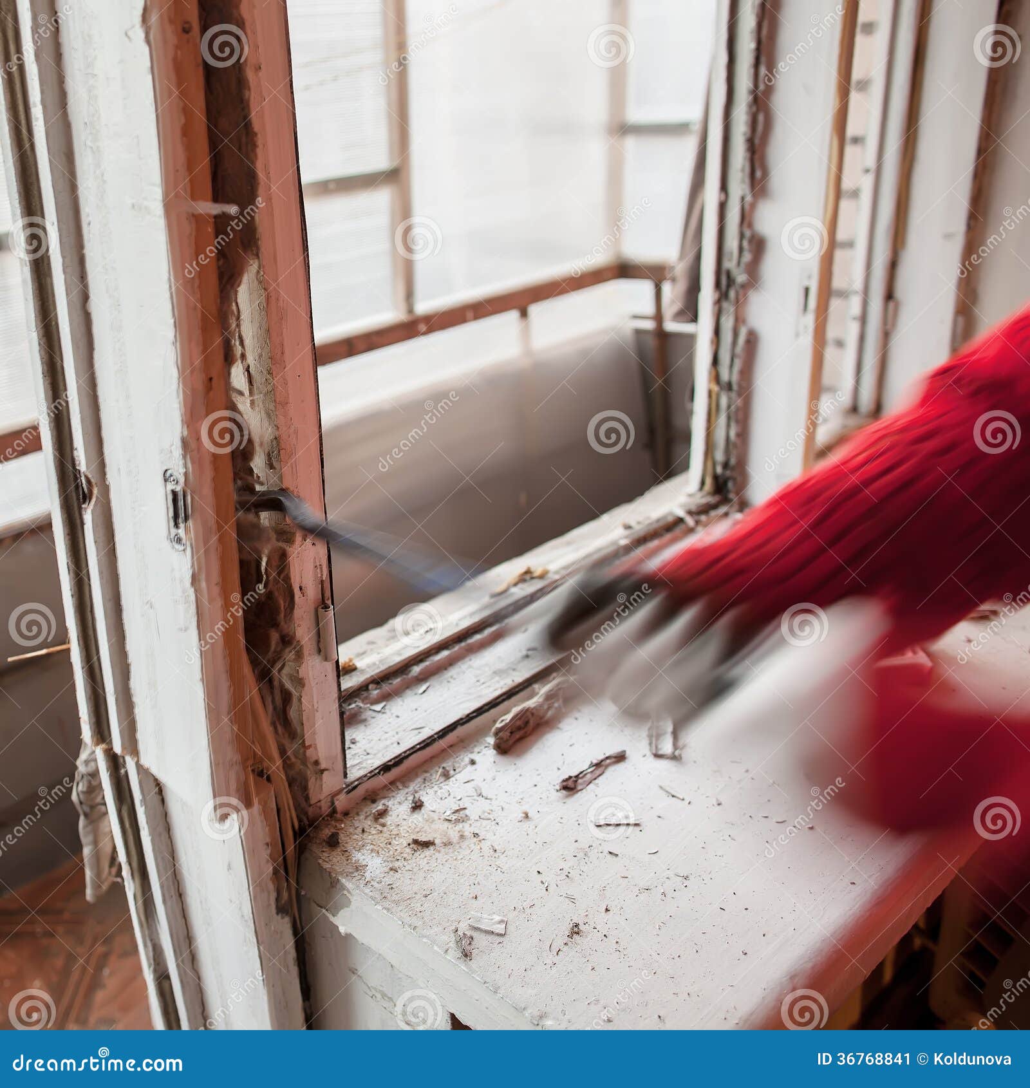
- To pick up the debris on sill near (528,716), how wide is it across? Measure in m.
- roughly 0.024 m
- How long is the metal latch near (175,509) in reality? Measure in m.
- roughly 0.057 m
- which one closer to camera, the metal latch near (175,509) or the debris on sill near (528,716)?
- the metal latch
